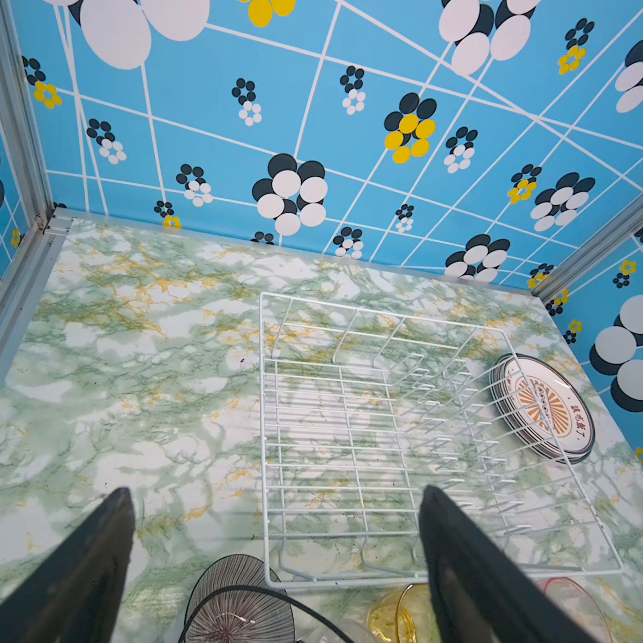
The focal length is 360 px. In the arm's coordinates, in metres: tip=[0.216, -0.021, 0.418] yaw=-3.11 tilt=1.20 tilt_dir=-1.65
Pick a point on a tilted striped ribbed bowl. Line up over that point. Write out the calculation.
Tilted striped ribbed bowl: pixel (240, 603)
Spot straight below the gripper: (170, 609)
Error right in the image ≈ 0.070 m
Error up in the image ≈ 0.002 m
Image right, in the arm's axes = (cos(yaw), sin(yaw)) = (cos(-3.11), sin(-3.11)) = (-1.000, -0.032)
Image up, in the arm's axes = (-sin(yaw), cos(yaw)) = (0.032, -1.000)
Move = error right × image right + error up × image up = 0.070 × (-1.000, -0.032) + 0.002 × (0.032, -1.000) = (-0.070, -0.004) m
New position = tip + move = (0.216, -0.021) + (-0.070, -0.004) = (0.146, -0.025) m
Distance to move = √((-0.070)² + (-0.004)²) = 0.070 m
Lined up before the move (within 0.02 m)? 0.070 ≥ 0.02, so no
